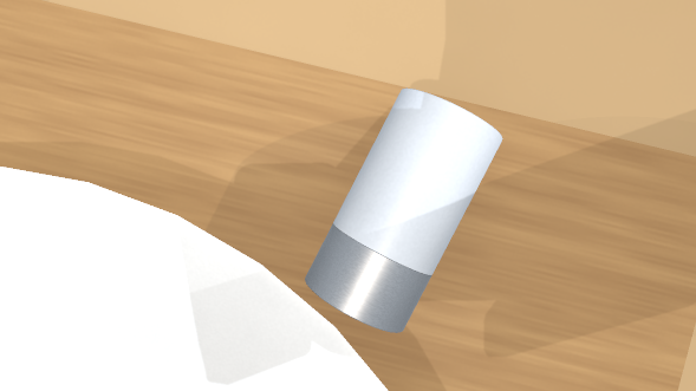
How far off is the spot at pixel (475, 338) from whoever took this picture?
134 mm.
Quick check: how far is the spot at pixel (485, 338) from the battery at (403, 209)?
49 mm.
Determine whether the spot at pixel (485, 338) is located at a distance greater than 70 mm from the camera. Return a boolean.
True
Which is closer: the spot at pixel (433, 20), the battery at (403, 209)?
The battery at (403, 209).
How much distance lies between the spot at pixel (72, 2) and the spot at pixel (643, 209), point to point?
158 mm.
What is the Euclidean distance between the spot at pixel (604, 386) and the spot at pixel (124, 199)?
126 mm.
